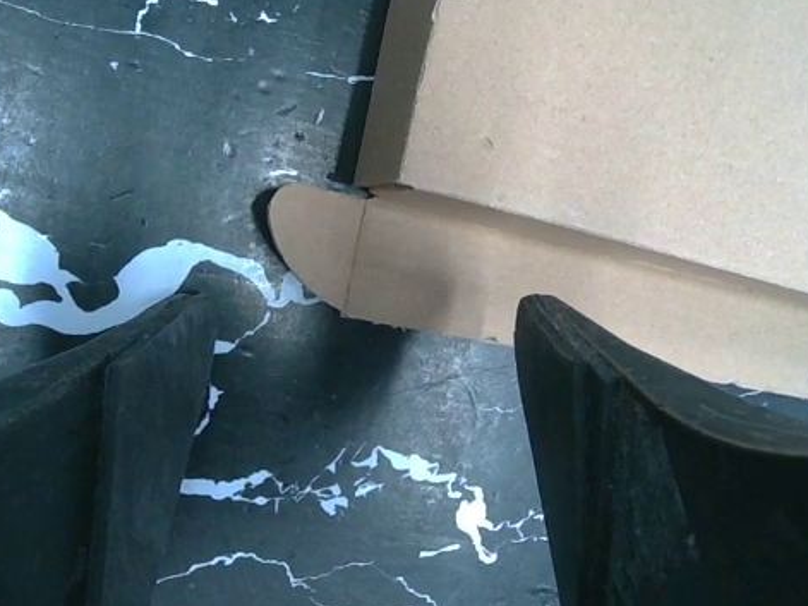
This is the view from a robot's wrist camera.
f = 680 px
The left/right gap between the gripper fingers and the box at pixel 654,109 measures 6.8cm right.
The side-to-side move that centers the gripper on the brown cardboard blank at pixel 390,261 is 0.7cm right.
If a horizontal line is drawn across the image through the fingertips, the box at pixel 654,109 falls above it.
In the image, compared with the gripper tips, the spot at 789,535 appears lower.
